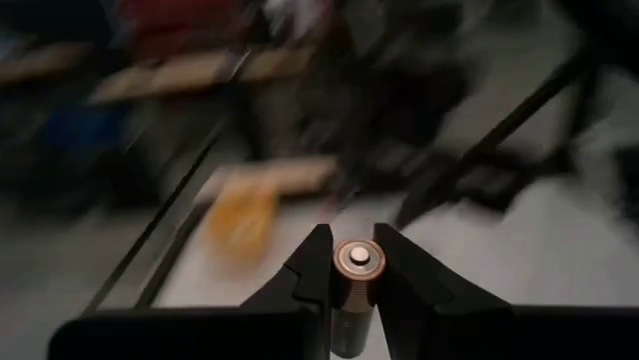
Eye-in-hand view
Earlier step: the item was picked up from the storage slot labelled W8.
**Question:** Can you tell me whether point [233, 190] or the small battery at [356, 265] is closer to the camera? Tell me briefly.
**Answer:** The closer one is the small battery at [356, 265].

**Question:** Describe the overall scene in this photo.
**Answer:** A black gripper holds a small cylindrical battery upright at the bottom centre of the view. Behind it is a pale surface with a blurry yellow-orange item on it. The rest of the background is dim and motion-blurred, with dark shapes and a patch of red near the top.

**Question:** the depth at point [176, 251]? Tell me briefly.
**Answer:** About 0.58 metres from the camera.

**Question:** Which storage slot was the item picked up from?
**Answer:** Slot W8

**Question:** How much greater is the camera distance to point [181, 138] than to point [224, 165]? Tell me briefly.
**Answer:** Something like 0.61 metres.

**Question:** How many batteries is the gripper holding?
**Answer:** The gripper is holding one battery.

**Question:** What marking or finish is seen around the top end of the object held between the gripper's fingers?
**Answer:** Shiny copper-coloured rings

